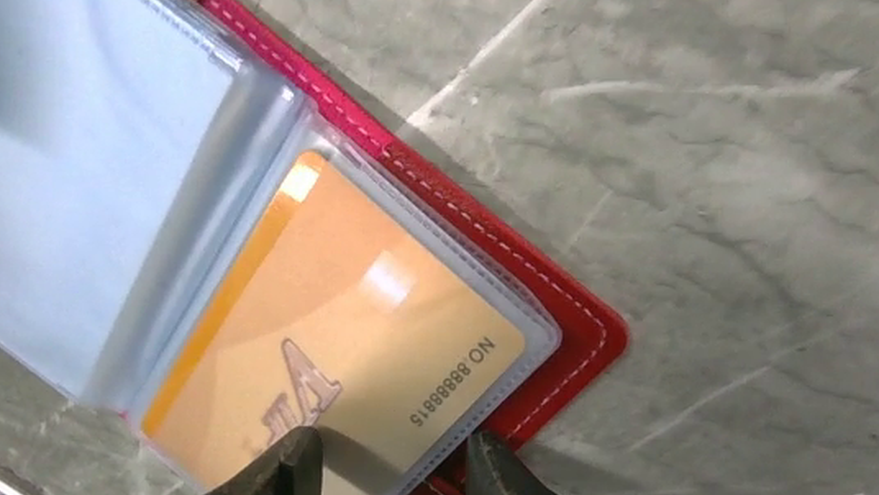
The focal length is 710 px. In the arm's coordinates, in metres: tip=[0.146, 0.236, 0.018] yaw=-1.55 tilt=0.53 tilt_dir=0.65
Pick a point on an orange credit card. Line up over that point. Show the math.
Orange credit card: at (351, 343)
Going straight down, the gripper lands at: (392, 444)
Error right in the picture ≈ -0.007 m
Error up in the picture ≈ 0.023 m
Picture right, in the arm's axes = (cos(yaw), sin(yaw)) = (cos(-1.55), sin(-1.55)) = (0.021, -1.000)
Picture up, in the arm's axes = (-sin(yaw), cos(yaw)) = (1.000, 0.021)
Move = error right × picture right + error up × picture up = -0.007 × (0.021, -1.000) + 0.023 × (1.000, 0.021) = (0.023, 0.007) m
Target = tip + move = (0.146, 0.236) + (0.023, 0.007) = (0.169, 0.243) m
Distance to move = √(0.023² + 0.007²) = 0.024 m
Lined up already (within 0.02 m)? 0.024 ≥ 0.02, so no
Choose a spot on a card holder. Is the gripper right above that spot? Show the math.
Card holder: at (13, 161)
Going straight down, the gripper lands at: (392, 444)
Error right in the picture ≈ -0.078 m
Error up in the picture ≈ 0.056 m
Picture right, in the arm's axes = (cos(yaw), sin(yaw)) = (cos(-1.55), sin(-1.55)) = (0.021, -1.000)
Picture up, in the arm's axes = (-sin(yaw), cos(yaw)) = (1.000, 0.021)
Move = error right × picture right + error up × picture up = -0.078 × (0.021, -1.000) + 0.056 × (1.000, 0.021) = (0.054, 0.079) m
Target = tip + move = (0.146, 0.236) + (0.054, 0.079) = (0.200, 0.315) m
Distance to move = √(0.054² + 0.079²) = 0.096 m
Lined up (within 0.02 m)? 0.096 ≥ 0.02, so no
